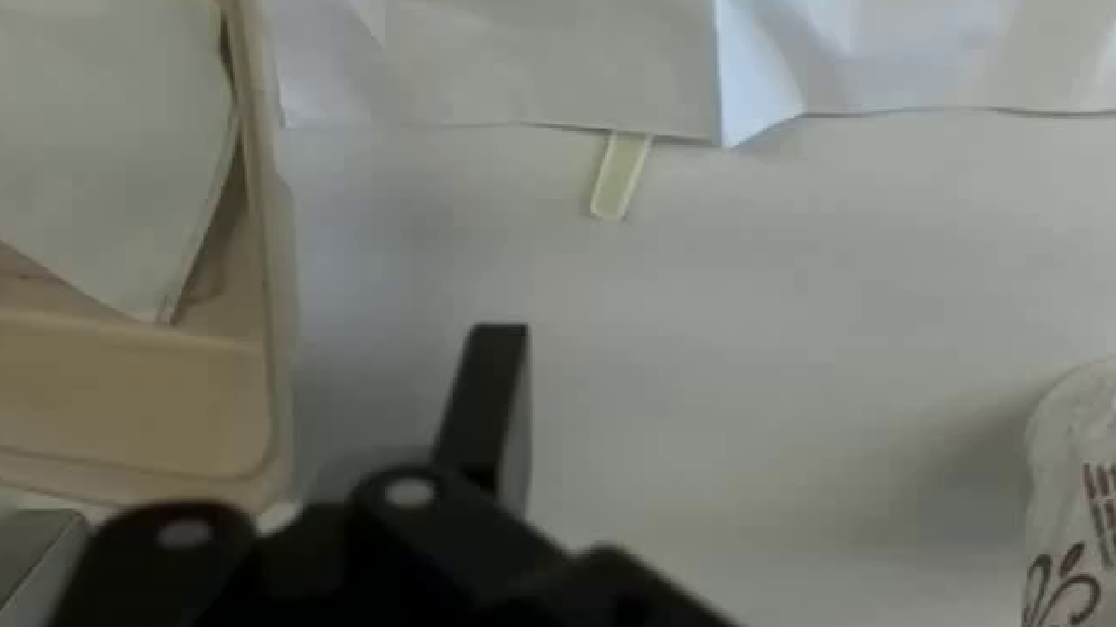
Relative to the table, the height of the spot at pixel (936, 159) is 0.0in.
